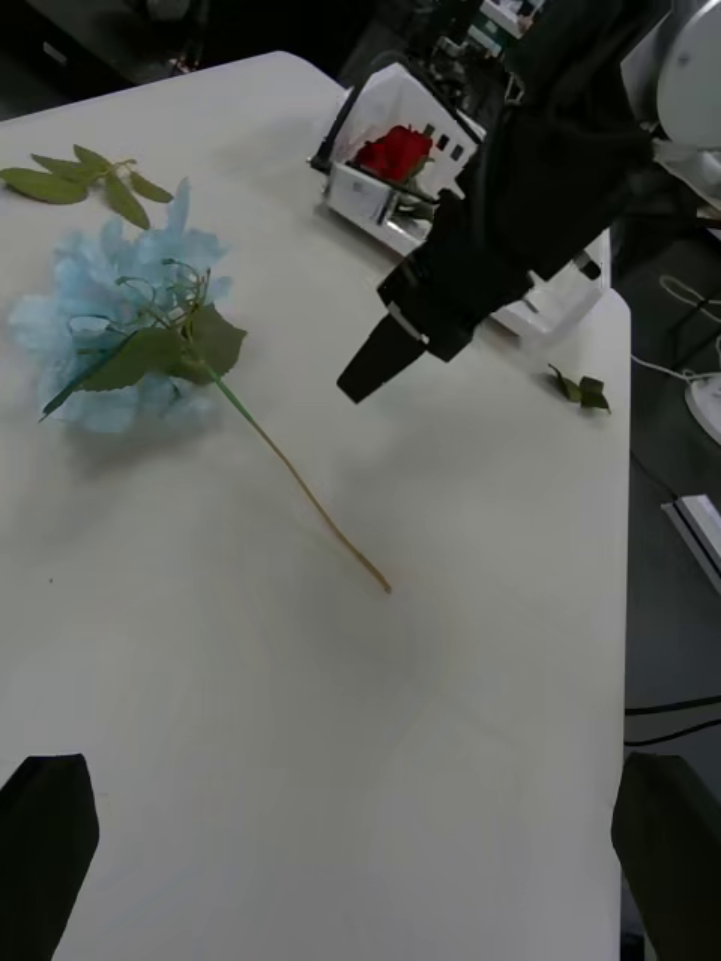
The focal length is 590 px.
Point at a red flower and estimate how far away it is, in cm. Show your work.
Pixel: (394, 153)
Edge pixels: (374, 139), (423, 166)
Apparent size = sqrt((423 - 374)^2 + (166 - 139)^2) = 56 px
True size: about 7.6 cm
Distance from the camera = focal length * true size / apparent size = 590 * 7.6 / 56 = 80.1 cm
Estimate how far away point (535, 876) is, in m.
0.36
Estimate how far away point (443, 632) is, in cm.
43.4
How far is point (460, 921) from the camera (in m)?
0.33
